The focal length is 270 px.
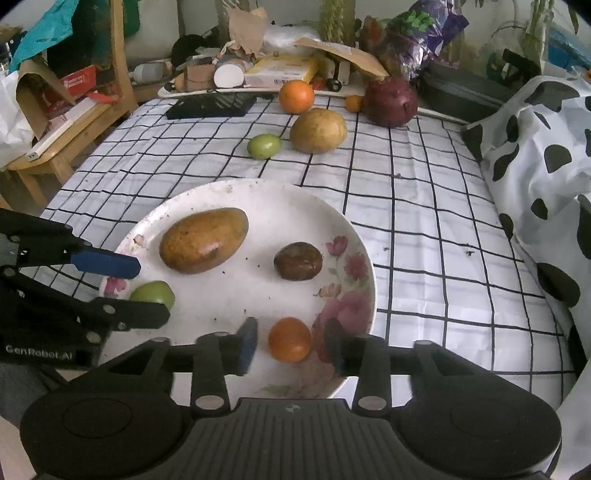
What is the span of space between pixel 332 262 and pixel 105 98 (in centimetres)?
86.7

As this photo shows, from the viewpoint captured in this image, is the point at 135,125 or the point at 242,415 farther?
the point at 135,125

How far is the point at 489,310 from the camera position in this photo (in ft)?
0.608

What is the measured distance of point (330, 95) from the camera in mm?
385

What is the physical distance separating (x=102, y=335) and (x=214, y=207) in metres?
0.156

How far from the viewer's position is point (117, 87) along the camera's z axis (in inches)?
25.63

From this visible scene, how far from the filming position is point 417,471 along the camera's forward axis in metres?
0.035

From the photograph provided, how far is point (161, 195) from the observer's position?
0.916ft

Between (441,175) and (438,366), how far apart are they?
0.916 feet

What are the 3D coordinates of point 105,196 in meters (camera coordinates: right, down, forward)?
(-0.237, -0.077, 0.288)

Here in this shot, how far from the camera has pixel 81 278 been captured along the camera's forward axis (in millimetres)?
220

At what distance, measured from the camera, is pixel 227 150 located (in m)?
0.319

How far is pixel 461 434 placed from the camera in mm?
40

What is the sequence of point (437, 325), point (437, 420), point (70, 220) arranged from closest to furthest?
point (437, 420) → point (437, 325) → point (70, 220)

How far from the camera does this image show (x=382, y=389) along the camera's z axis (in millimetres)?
60

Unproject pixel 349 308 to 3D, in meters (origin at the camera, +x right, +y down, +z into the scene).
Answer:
(0.039, 0.034, 0.180)

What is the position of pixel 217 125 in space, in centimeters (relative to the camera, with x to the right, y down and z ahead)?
(-10.7, -19.0, 35.8)

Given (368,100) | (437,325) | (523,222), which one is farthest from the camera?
(368,100)

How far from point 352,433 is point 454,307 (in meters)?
0.185

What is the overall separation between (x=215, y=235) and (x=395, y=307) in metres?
0.142

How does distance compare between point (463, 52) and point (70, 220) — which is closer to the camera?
point (70, 220)

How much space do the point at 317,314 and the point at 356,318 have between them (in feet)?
0.100

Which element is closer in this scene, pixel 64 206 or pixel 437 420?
pixel 437 420
